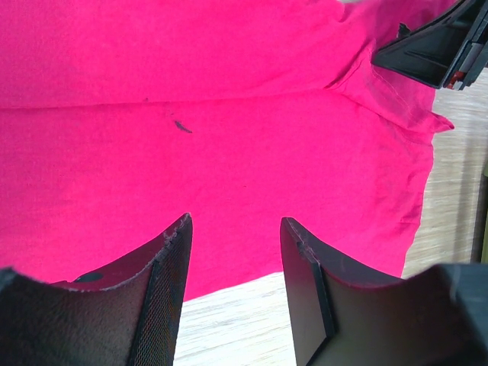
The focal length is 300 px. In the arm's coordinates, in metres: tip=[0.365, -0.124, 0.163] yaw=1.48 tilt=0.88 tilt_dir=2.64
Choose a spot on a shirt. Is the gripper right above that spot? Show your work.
Shirt: pixel (229, 114)
Where the gripper would land: (170, 191)
Gap right in the image ≈ 0.059 m
Gap up in the image ≈ 0.074 m
Image right, in the arm's axes = (cos(yaw), sin(yaw)) = (cos(1.48), sin(1.48)) = (0.091, 0.996)
Image up, in the arm's axes = (-sin(yaw), cos(yaw)) = (-0.996, 0.091)
Move = gap right × image right + gap up × image up = 0.059 × (0.091, 0.996) + 0.074 × (-0.996, 0.091) = (-0.068, 0.065) m
Goal = tip + move = (0.365, -0.124) + (-0.068, 0.065) = (0.297, -0.059) m
Distance to move = √((-0.068)² + 0.065²) = 0.094 m
Lined up (within 0.02 m)? 0.094 ≥ 0.02, so no
